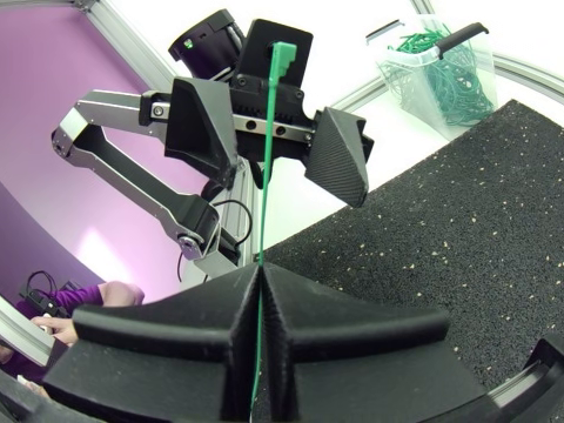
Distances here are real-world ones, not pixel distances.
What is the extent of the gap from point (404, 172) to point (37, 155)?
1680 millimetres

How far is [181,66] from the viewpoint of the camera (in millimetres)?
606

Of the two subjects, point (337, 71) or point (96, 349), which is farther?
point (337, 71)

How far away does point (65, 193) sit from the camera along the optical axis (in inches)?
43.87

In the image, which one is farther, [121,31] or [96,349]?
[121,31]

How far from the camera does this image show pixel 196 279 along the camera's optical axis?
576 mm

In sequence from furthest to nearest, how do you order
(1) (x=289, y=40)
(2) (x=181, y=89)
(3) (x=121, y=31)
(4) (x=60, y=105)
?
(4) (x=60, y=105)
(3) (x=121, y=31)
(1) (x=289, y=40)
(2) (x=181, y=89)

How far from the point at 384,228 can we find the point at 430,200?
7.9cm

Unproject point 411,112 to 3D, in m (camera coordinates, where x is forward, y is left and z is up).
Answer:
(0.499, -0.283, 0.209)

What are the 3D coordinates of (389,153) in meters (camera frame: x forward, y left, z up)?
(0.479, -0.209, 0.110)

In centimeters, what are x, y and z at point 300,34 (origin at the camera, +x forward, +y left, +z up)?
(15.8, -1.5, 12.4)

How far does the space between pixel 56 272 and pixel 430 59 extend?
1.71 metres

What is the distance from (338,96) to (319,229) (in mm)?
449

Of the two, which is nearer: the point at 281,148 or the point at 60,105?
the point at 281,148

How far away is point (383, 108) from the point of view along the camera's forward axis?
0.60m

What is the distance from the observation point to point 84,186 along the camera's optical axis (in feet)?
4.08

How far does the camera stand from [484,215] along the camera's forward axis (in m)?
0.27

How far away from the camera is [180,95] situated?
137 millimetres

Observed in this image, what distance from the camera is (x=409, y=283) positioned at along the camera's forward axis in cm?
28.2

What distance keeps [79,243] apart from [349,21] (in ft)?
4.99

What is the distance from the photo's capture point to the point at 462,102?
34.0cm

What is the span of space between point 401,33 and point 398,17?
0.17 meters

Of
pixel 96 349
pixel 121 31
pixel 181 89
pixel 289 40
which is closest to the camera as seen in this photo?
pixel 96 349
